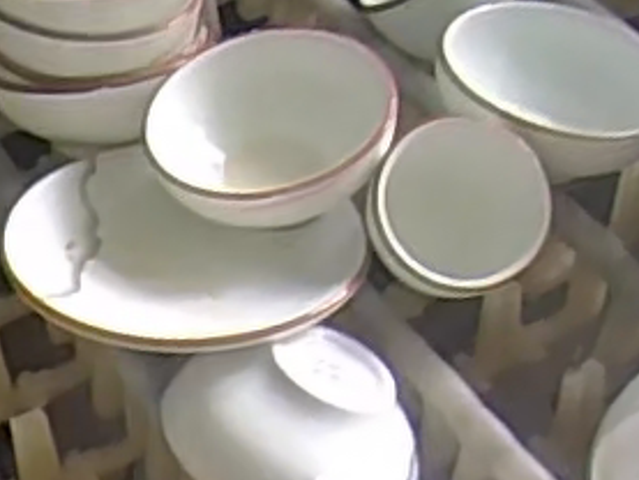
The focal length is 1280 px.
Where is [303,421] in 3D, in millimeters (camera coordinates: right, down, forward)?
(-6, 68, 478)

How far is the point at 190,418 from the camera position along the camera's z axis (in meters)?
0.496

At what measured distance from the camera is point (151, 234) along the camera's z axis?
22.40 inches

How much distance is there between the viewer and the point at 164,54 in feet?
1.898

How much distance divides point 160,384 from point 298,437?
82mm

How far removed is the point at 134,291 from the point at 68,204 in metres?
0.067

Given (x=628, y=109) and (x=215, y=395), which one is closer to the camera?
(x=215, y=395)

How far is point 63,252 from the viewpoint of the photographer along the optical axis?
54.4 cm

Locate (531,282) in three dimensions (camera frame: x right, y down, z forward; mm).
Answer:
(100, 21, 618)

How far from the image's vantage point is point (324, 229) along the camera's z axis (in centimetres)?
57.2

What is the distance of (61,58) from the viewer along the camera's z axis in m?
0.575

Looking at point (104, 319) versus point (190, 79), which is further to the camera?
point (190, 79)

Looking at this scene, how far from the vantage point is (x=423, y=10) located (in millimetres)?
633

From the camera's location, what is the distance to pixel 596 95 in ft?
1.963

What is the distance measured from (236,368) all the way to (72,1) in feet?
0.614

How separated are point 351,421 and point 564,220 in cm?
15.8

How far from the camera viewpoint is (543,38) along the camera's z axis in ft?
1.978

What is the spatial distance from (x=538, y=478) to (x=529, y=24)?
0.717 feet

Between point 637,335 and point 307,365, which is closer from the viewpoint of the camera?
point 307,365

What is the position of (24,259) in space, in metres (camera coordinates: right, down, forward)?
(-0.123, 0.008, 0.530)

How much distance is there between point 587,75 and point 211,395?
0.773ft
